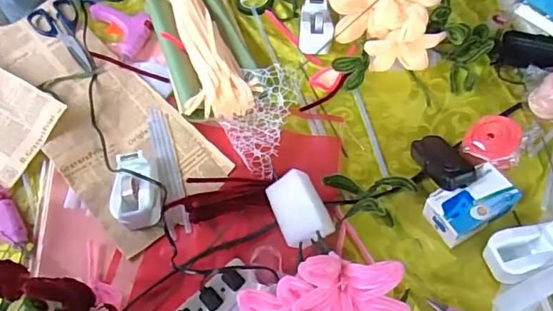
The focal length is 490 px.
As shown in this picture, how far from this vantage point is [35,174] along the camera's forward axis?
693 millimetres

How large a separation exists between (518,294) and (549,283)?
0.040 m

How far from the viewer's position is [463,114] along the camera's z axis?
0.710 meters

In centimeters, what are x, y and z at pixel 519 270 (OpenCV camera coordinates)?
(28.3, 13.4, 55.5)

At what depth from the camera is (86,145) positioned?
0.713 m

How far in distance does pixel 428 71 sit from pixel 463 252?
0.296 meters

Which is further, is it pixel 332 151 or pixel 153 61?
pixel 153 61

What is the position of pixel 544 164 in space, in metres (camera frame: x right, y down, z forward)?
(0.366, 0.013, 0.646)

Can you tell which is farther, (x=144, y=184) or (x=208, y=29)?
(x=208, y=29)

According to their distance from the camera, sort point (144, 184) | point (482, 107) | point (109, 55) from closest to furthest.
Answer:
point (144, 184)
point (482, 107)
point (109, 55)

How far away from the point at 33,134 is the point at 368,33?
1.720 feet

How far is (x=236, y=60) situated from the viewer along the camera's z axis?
0.765m

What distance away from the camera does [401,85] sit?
755mm

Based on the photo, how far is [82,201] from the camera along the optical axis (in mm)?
670

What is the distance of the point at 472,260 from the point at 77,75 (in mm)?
640

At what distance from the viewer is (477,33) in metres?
0.747

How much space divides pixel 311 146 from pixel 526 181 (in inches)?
11.64

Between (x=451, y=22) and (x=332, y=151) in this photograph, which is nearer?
(x=332, y=151)

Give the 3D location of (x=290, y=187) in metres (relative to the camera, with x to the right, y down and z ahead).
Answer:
(0.017, 0.040, 0.603)

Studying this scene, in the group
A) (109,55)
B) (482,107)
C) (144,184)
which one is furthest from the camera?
(109,55)

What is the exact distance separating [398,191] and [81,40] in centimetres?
55.4

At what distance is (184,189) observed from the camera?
0.674m

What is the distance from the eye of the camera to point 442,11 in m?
0.730
